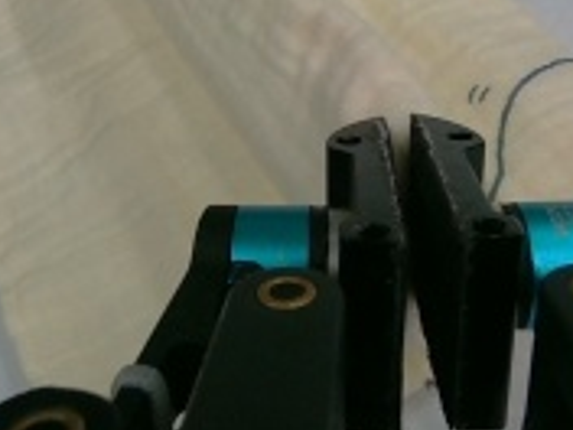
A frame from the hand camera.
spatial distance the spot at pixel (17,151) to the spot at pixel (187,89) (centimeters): 5.2
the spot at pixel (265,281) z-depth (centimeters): 7.1
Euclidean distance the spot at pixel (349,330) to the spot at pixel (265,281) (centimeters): 1.4
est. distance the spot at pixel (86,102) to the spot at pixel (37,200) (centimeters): 3.3
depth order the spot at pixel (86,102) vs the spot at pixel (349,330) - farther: spot at pixel (86,102)
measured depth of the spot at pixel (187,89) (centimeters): 20.3
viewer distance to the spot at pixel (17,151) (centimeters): 20.7
